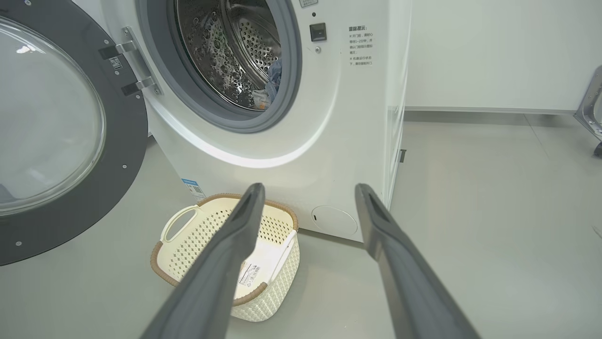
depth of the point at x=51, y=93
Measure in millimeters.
350 mm
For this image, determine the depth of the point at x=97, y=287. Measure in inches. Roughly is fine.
23 in
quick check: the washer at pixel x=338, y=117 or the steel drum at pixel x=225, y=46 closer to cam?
the washer
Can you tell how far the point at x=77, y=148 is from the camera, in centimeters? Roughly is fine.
39 cm
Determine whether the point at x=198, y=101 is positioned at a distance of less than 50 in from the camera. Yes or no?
yes
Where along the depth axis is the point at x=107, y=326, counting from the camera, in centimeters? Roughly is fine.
51 cm
